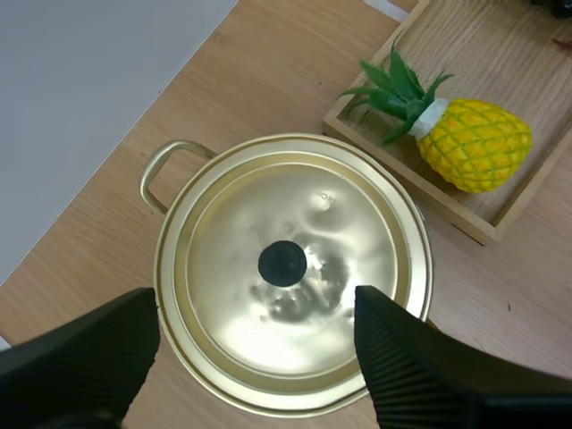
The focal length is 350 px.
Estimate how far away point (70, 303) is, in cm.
30.2
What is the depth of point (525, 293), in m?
0.259
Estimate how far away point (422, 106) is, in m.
0.233
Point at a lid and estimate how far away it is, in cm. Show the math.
Position in the image: (290, 221)
Endpoints: (201, 381), (375, 163)
Size in the image = sqrt((375 - 201)^2 + (381 - 163)^2) = 279 px
Actual size ≈ 16.9 cm
Depth = focal length * actual size / size in the image = 350 * 16.9 / 279 = 21.2 cm
